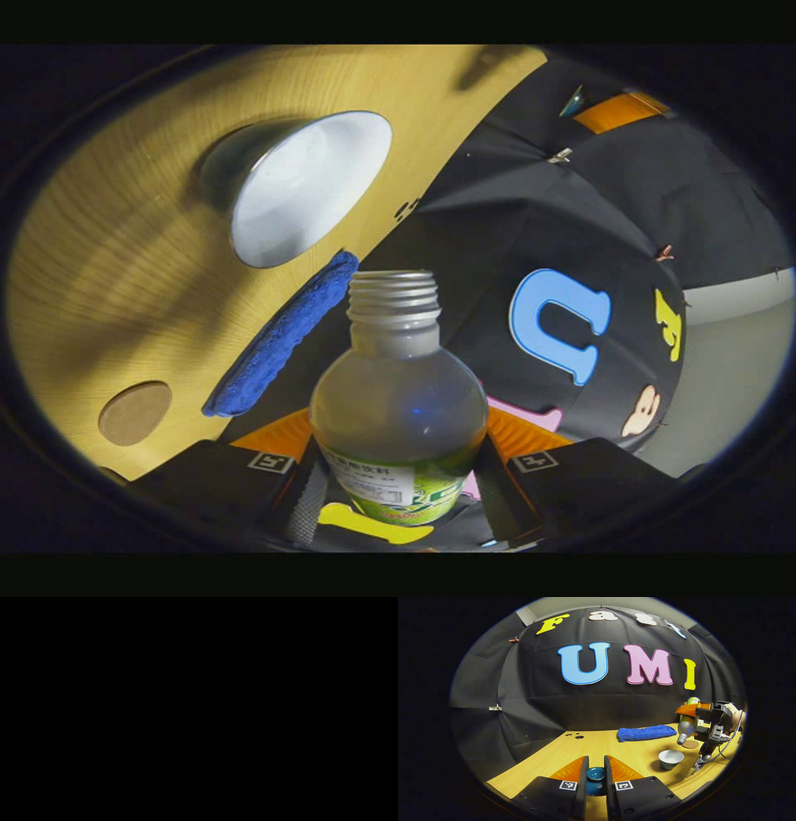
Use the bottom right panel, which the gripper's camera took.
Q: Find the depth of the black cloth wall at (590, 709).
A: 67.6 cm.
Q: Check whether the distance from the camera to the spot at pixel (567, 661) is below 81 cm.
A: Yes.
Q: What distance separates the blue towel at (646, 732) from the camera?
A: 53.9 cm.
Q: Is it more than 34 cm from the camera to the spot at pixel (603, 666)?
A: Yes.
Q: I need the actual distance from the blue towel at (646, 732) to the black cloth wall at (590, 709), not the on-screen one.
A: 39.6 cm.
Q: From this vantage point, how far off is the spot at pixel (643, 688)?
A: 62.1 cm.
